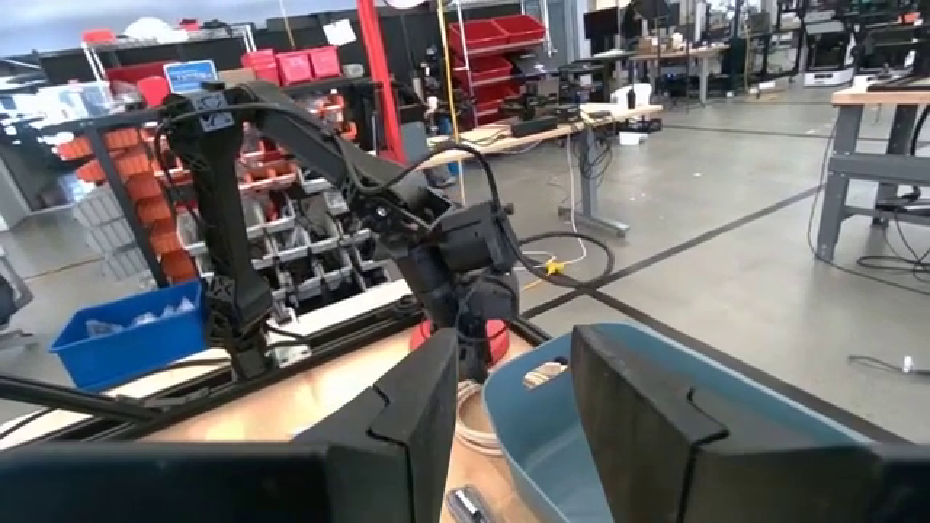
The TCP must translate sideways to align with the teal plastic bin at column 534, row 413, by 0.057 m to the right.
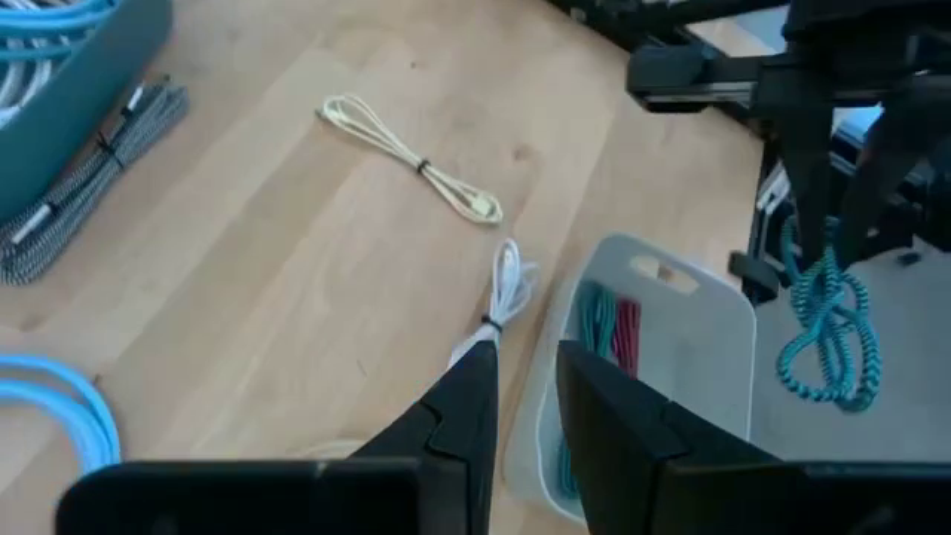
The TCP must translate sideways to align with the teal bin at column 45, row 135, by 0.266 m to the left.
